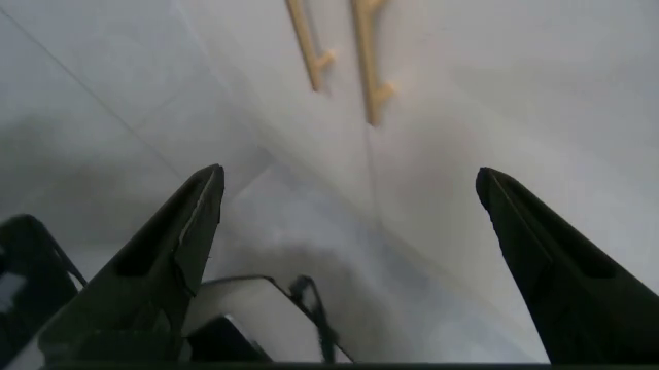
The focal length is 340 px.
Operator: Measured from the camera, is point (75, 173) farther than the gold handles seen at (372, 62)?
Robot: Yep.
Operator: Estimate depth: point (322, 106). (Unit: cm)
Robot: 46.8 centimetres.
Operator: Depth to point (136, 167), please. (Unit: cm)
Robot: 72.0 centimetres.
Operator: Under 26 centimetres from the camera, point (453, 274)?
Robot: Nope.
